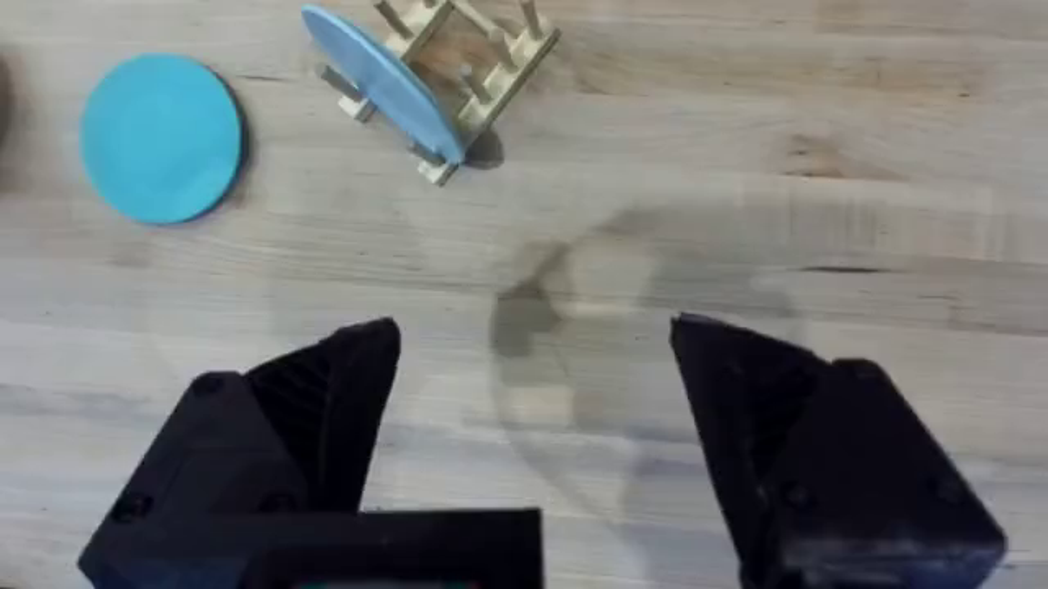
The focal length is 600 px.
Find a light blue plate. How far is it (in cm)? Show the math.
Pixel: (161, 120)
Edges: (161, 54), (161, 223)
Apparent size = 223 - 54 = 169 px
True size ≈ 11.5 cm
Distance from the camera = focal length × true size / apparent size = 600 × 11.5 / 169 = 40.8 cm
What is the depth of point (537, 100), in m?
0.395
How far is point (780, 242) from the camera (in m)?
0.387
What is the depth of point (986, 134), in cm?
37.5
